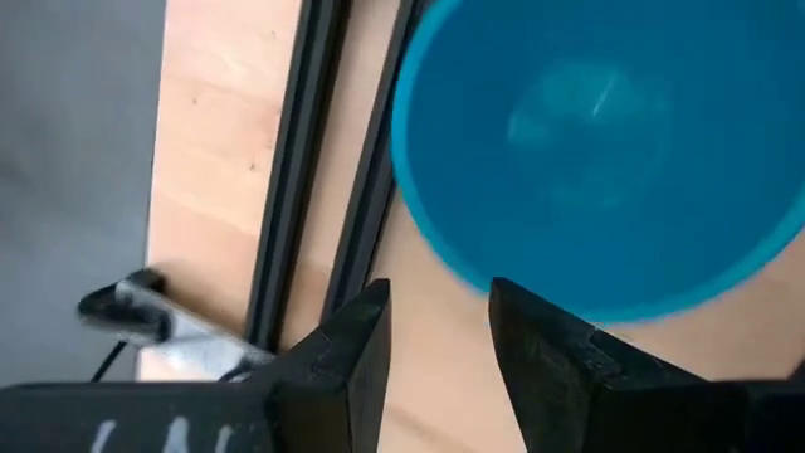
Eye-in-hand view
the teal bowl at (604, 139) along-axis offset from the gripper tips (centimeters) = 11.6
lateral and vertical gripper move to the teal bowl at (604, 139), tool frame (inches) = right by 3.6, then up by 1.1
